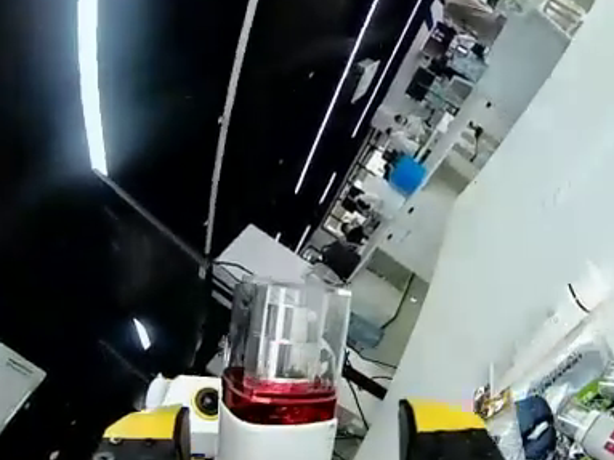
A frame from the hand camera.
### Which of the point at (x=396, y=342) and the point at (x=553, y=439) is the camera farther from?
the point at (x=396, y=342)

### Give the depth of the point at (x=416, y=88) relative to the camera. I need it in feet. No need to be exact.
16 ft

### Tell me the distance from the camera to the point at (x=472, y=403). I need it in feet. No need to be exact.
1 ft

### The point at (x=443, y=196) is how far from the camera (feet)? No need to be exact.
9 ft

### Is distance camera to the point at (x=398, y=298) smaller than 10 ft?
no

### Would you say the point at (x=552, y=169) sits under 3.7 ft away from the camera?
yes

